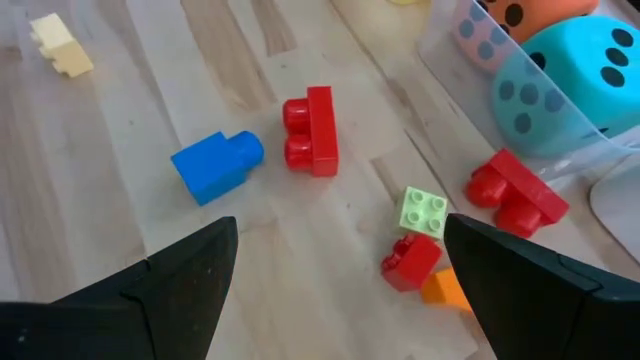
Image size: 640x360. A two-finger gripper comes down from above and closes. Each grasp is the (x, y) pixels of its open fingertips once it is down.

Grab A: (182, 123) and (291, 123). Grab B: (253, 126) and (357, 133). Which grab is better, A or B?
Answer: B

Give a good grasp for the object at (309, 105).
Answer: [[270, 141], [343, 137]]

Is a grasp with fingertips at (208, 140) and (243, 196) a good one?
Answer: Yes

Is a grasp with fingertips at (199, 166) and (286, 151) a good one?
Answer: No

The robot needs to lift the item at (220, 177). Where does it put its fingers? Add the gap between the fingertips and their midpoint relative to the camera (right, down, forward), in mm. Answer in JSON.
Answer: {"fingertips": [[177, 198], [273, 147]], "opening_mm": 79, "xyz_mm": [-67, -4, 240]}

